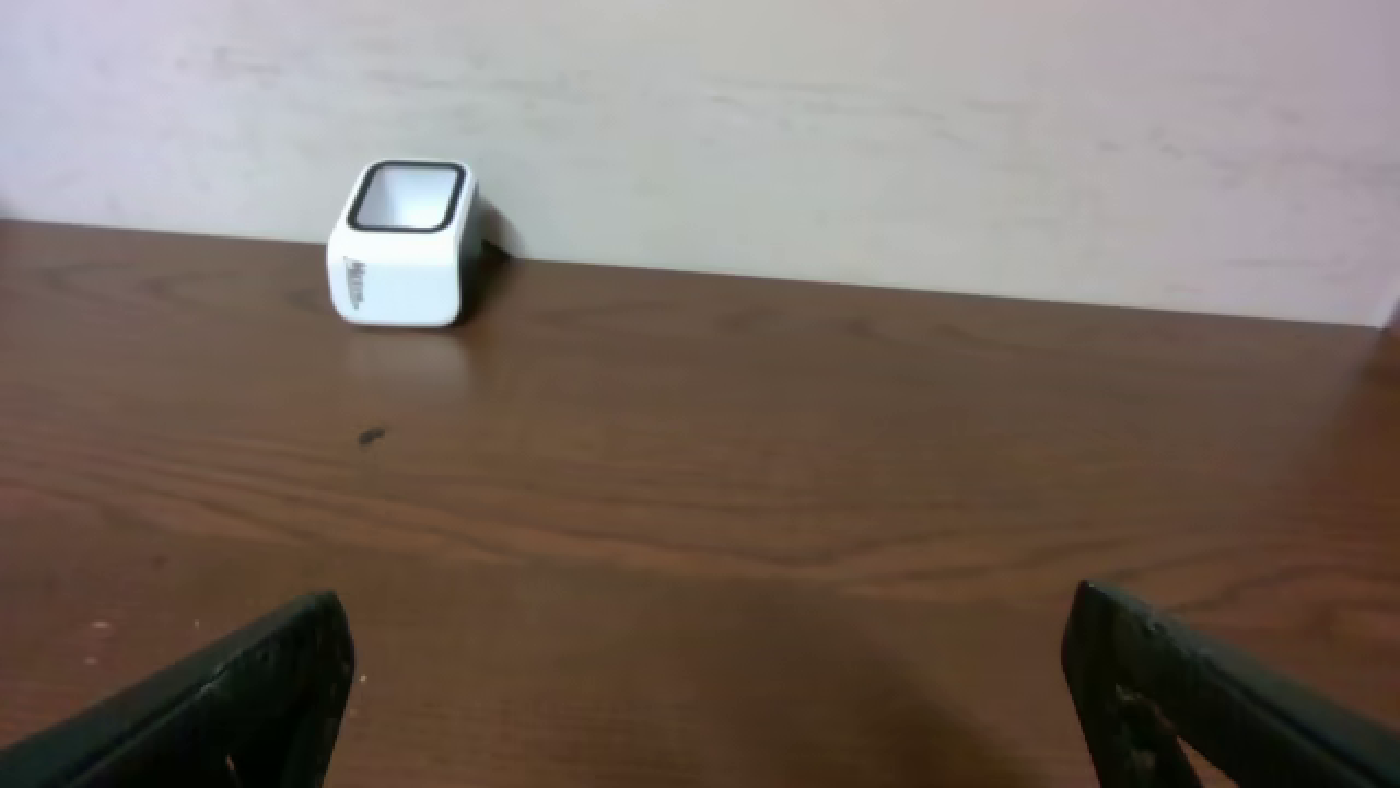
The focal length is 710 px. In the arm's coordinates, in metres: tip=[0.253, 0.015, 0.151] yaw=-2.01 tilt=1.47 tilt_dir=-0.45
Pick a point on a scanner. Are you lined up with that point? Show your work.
Scanner: at (403, 241)
Where the gripper would land, going straight down: below the picture
Gap right in the picture ≈ -0.190 m
Gap up in the picture ≈ 0.389 m
Picture right, in the arm's axes = (cos(yaw), sin(yaw)) = (cos(-2.01), sin(-2.01)) = (-0.425, -0.905)
Picture up, in the arm's axes = (-sin(yaw), cos(yaw)) = (0.905, -0.425)
Move = gap right * picture right + gap up * picture up = -0.190 * (-0.425, -0.905) + 0.389 * (0.905, -0.425) = (0.433, 0.007) m
Goal = tip + move = (0.253, 0.015) + (0.433, 0.007) = (0.686, 0.022) m
Distance to move = sqrt(0.433^2 + 0.007^2) = 0.433 m
Lined up (within 0.02 m)? 0.433 >= 0.02, so no
